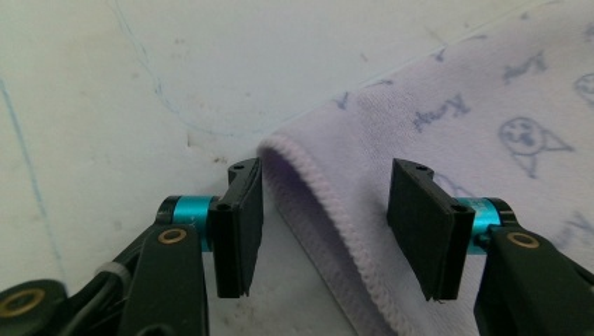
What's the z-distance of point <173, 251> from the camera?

6.2cm

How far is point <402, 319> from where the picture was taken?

8.1cm

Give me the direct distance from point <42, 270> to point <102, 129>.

5.4cm

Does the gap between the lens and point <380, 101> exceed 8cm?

yes

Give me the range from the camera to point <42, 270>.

9.7cm

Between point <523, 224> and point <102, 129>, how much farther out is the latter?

2.1cm

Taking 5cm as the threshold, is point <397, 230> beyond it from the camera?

yes

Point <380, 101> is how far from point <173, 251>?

9.3cm

